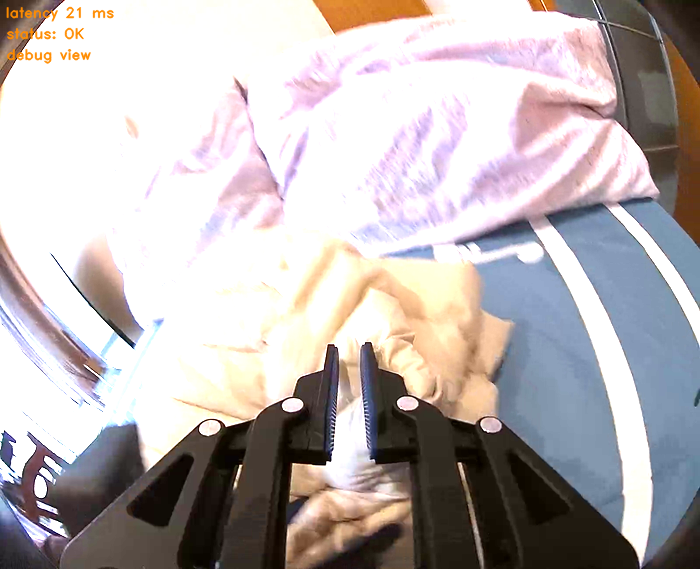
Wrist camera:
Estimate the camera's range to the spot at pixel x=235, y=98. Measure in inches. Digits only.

14

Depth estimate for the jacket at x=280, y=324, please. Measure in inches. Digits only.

6

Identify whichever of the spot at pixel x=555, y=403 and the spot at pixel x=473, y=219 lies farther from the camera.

spot at pixel x=473, y=219

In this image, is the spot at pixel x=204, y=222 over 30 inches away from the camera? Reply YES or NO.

NO.

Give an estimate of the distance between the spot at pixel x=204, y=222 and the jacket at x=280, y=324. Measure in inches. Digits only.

15

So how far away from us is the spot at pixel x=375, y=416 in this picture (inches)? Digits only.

3

